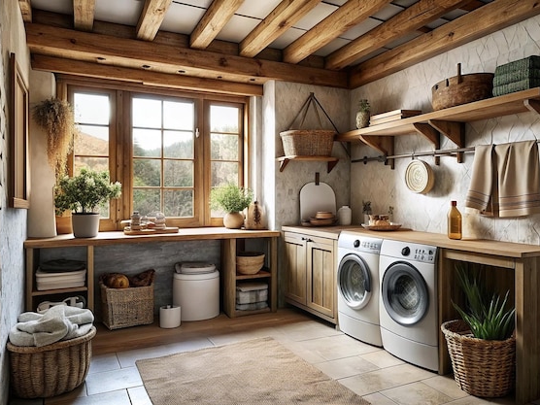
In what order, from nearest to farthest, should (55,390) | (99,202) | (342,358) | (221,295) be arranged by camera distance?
1. (55,390)
2. (342,358)
3. (99,202)
4. (221,295)

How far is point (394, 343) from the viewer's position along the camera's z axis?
3041 millimetres

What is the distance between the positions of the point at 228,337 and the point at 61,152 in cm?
204

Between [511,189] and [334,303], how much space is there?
165 cm

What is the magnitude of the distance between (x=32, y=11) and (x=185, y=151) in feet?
5.67

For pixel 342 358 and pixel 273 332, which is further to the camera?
pixel 273 332

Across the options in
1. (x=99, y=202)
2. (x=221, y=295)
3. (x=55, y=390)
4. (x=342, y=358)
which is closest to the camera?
(x=55, y=390)

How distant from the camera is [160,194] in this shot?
431 centimetres

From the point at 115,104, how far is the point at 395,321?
3136 mm

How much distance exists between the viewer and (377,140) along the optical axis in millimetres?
3987

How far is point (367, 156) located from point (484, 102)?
5.56 ft

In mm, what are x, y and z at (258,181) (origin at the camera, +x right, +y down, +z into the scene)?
(-117, -226, 4593)

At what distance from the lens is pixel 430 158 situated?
3609mm

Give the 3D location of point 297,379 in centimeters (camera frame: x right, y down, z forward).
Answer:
(17, 111, 272)

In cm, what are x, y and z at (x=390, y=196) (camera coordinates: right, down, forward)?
(113, -5, 402)

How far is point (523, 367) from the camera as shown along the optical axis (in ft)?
7.78

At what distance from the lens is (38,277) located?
3.41 m

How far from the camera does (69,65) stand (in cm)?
375

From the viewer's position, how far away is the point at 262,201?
4.57 metres

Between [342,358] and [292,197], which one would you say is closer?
[342,358]

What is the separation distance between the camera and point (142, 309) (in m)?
3.80

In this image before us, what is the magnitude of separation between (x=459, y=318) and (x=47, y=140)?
346 cm

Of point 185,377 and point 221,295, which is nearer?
point 185,377
